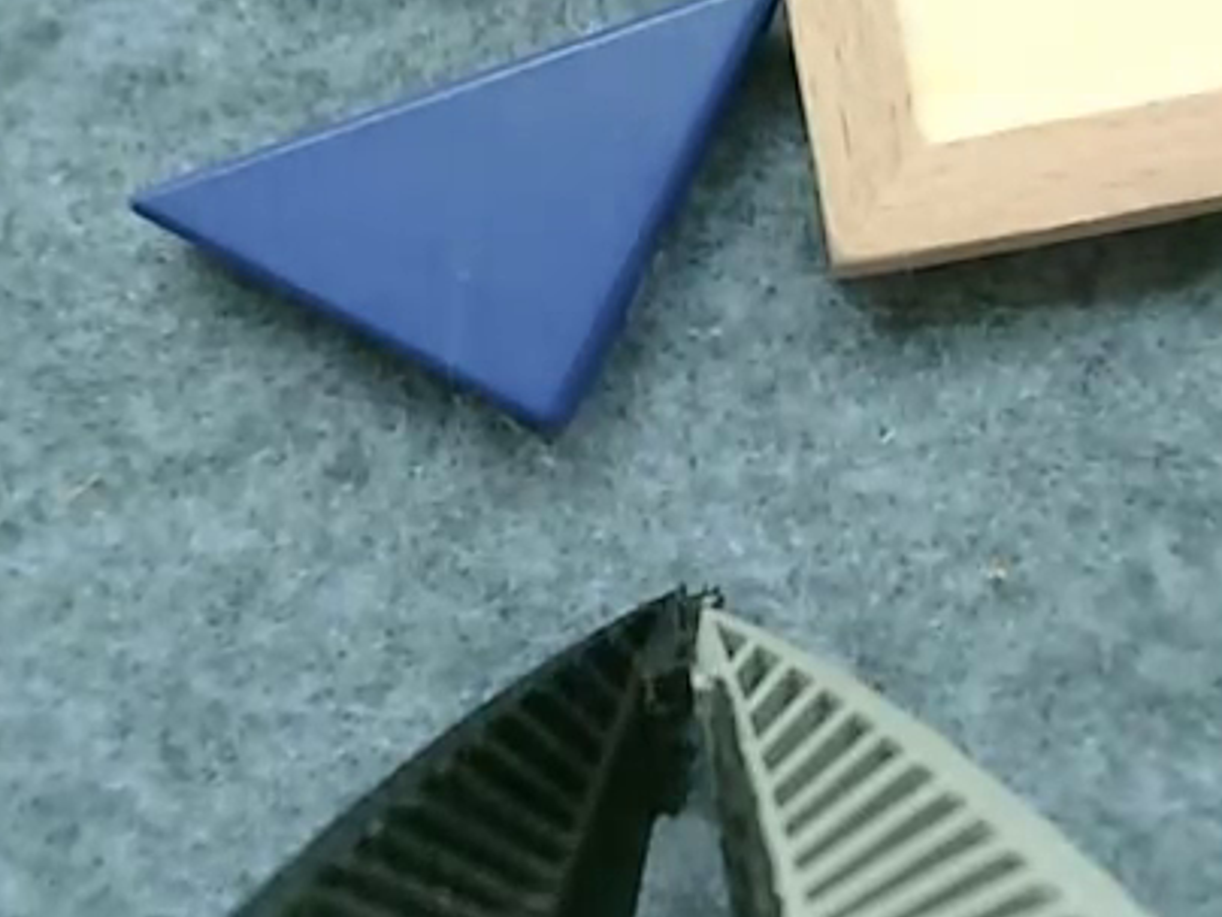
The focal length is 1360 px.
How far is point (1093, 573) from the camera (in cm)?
13.1
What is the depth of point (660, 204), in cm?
12.8
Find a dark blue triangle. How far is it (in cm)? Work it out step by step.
Location: (476, 222)
Edges: (453, 90), (567, 416)
Apparent size = √((567 - 453)² + (416 - 90)²) = 345 px
Physical size ≈ 3.3 cm
Depth = focal length × physical size / apparent size = 1360 × 3.3 / 345 = 13.0 cm
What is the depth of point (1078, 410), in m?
0.132
